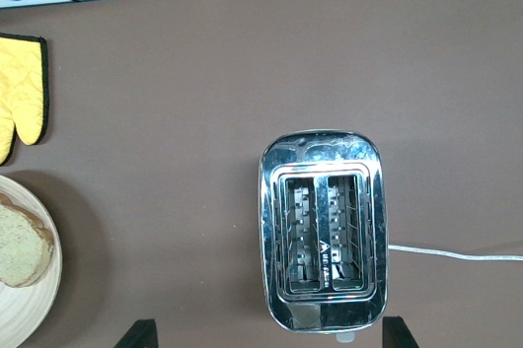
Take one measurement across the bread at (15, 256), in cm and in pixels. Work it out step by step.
Real size ~ 13.5 cm
Opposite edges: (15, 205), (15, 287)
Size in the image = 287 - 205 = 82 px
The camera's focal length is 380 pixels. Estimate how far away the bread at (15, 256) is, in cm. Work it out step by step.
Depth = focal length * real size / size in the image = 380 * 13.5 / 82 = 62.6 cm
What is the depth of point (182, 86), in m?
0.64
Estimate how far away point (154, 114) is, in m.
0.64
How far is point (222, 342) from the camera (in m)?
0.64
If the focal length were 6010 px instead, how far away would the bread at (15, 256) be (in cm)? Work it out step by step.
Depth = focal length * real size / size in the image = 6010 * 13.5 / 82 = 989.5 cm
